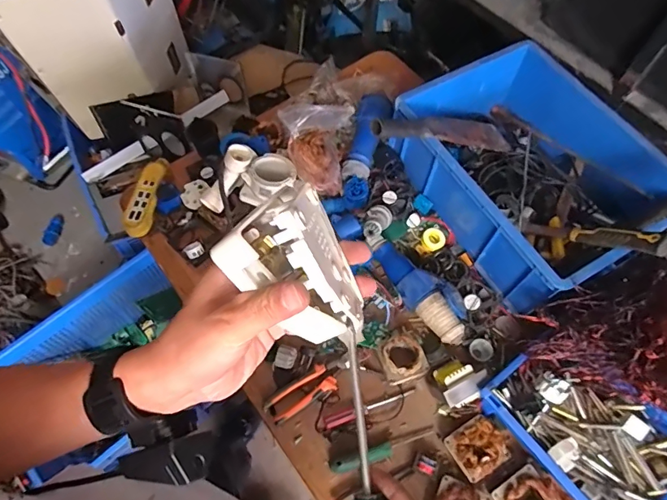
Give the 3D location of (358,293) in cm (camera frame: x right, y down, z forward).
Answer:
(1.7, 2.9, 29.2)

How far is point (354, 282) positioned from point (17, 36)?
1329 millimetres

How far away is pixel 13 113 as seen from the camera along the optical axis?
1.52m

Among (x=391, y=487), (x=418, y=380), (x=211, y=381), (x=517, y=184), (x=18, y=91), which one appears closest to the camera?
(x=391, y=487)

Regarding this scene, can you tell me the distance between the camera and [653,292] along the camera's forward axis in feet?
2.27

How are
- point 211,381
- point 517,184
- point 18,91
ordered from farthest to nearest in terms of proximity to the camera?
point 18,91, point 517,184, point 211,381

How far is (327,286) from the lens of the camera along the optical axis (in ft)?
0.81

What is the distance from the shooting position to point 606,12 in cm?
92.7

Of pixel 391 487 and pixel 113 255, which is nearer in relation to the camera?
pixel 391 487

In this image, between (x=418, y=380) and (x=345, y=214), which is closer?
(x=418, y=380)

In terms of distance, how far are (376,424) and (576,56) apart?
2.787 ft

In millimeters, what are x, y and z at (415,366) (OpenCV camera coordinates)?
(147, 210, 782)

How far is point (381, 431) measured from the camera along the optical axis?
2.540 feet

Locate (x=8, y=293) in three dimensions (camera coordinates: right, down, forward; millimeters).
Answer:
(-1175, 161, 1578)

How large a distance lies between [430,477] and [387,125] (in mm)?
616

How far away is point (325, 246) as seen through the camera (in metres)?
0.27

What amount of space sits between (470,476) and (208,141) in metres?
0.89

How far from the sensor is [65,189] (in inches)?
71.99

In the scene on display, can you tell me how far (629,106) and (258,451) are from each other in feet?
4.45

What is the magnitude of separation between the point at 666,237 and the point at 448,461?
49.5 cm

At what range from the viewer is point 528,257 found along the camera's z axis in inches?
29.96

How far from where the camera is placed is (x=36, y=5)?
108.2 centimetres

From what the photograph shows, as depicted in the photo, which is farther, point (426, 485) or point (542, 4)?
point (542, 4)
